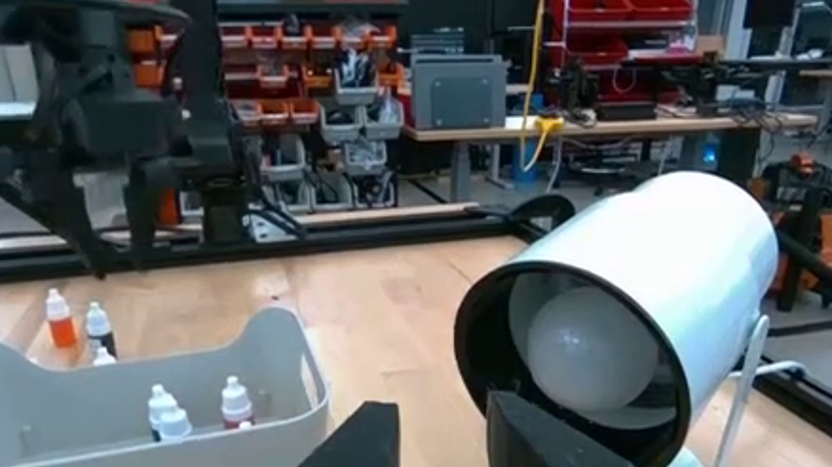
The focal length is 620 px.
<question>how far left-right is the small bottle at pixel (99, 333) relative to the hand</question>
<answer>Just about 23.2 cm to the left.</answer>
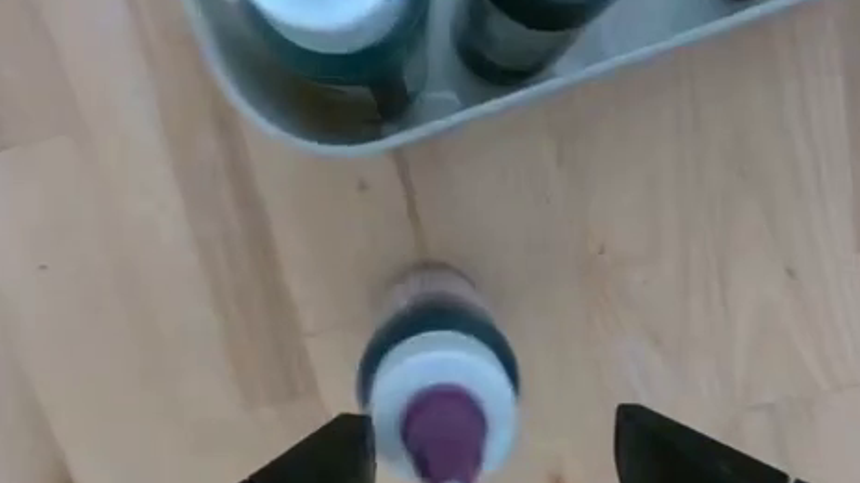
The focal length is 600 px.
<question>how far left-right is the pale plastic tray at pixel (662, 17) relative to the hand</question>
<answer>Just about 5.7 cm to the right.</answer>
